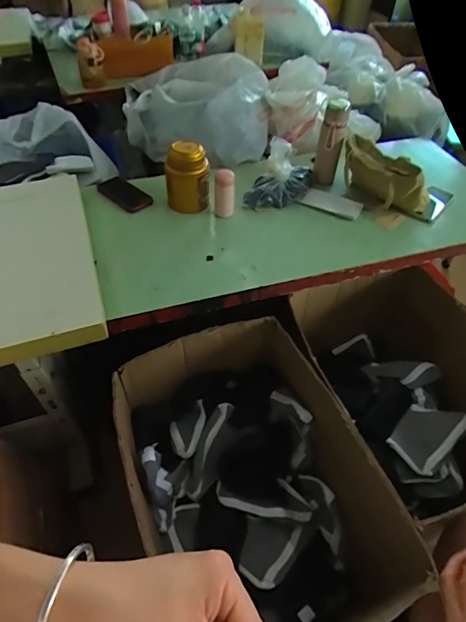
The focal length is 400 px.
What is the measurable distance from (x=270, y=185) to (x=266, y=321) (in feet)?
1.235

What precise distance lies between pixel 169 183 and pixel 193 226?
129mm

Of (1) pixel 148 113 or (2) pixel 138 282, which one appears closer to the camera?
(2) pixel 138 282

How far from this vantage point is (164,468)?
1.012m

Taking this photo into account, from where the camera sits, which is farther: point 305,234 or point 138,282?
point 305,234

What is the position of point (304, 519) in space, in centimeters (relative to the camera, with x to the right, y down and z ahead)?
(19.0, 55.5, 107.7)

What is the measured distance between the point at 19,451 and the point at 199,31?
1616 mm

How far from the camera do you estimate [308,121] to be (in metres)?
1.265

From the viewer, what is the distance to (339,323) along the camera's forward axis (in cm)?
136.4

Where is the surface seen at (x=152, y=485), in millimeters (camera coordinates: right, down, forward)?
(-182, 393, 912)

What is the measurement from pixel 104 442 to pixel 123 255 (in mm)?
648

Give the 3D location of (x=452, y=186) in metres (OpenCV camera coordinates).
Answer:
(0.667, -0.378, 1.229)

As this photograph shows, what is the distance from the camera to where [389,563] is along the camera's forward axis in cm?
98.8

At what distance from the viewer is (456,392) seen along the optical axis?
120.5 cm

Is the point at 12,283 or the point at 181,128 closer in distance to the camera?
the point at 12,283

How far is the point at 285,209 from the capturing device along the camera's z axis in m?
1.108

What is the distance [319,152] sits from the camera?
44.33 inches

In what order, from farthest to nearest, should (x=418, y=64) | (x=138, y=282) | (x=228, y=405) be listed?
1. (x=418, y=64)
2. (x=228, y=405)
3. (x=138, y=282)

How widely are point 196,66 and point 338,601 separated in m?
1.713

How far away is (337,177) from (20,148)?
1.140 meters

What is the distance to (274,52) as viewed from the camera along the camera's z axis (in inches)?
66.12

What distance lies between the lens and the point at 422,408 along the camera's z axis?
110.7cm

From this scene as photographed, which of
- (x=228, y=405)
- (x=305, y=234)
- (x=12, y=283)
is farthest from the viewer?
(x=228, y=405)
